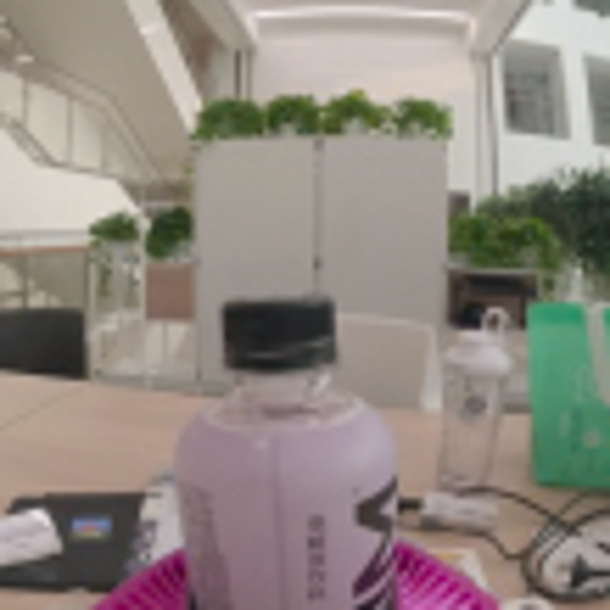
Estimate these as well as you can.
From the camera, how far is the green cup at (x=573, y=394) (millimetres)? 573 millimetres
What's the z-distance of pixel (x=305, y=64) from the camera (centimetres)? 682.9 centimetres
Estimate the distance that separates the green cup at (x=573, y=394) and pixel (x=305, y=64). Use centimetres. 732.8 centimetres
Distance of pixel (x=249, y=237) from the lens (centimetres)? 301.2 centimetres
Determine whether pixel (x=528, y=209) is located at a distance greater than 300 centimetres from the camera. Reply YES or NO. YES
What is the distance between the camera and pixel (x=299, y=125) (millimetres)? 2993 millimetres
